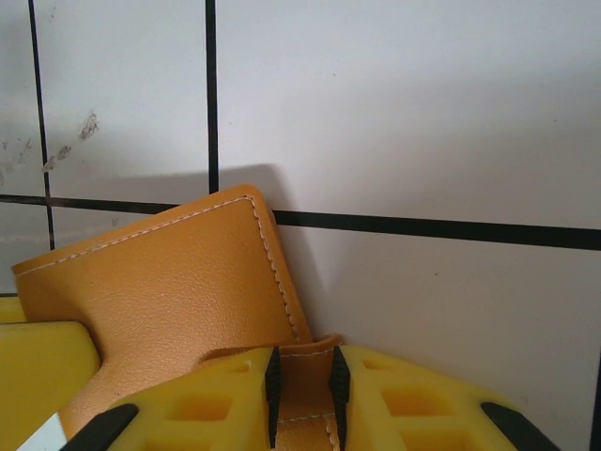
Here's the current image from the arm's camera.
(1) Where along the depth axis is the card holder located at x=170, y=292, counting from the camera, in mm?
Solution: approximately 101 millimetres
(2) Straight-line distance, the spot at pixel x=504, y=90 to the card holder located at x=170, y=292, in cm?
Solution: approximately 9.3 centimetres
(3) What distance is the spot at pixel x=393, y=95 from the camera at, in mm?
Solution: approximately 84 millimetres
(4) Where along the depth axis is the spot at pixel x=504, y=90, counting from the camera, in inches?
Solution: approximately 2.9 inches
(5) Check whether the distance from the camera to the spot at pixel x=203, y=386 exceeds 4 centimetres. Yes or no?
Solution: yes
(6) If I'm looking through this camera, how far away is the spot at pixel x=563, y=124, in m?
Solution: approximately 0.069 metres
